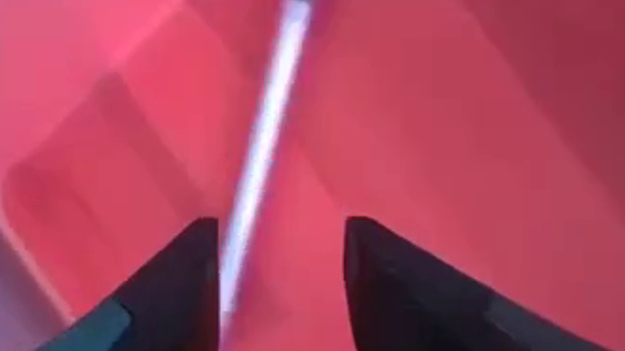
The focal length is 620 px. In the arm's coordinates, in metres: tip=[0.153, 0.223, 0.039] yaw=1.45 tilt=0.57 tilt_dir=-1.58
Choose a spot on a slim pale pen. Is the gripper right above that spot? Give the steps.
Slim pale pen: at (274, 97)
Where the gripper would land: (377, 154)
Error right in the picture ≈ -0.025 m
Error up in the picture ≈ 0.010 m
Picture right, in the arm's axes = (cos(yaw), sin(yaw)) = (cos(1.45), sin(1.45)) = (0.121, 0.993)
Picture up, in the arm's axes = (-sin(yaw), cos(yaw)) = (-0.993, 0.121)
Move = error right * picture right + error up * picture up = -0.025 * (0.121, 0.993) + 0.010 * (-0.993, 0.121) = (-0.013, -0.024) m
Target = tip + move = (0.153, 0.223) + (-0.013, -0.024) = (0.140, 0.199) m
Length of the move = sqrt((-0.013)^2 + (-0.024)^2) = 0.027 m
Lined up (within 0.02 m)? 0.027 >= 0.02, so no
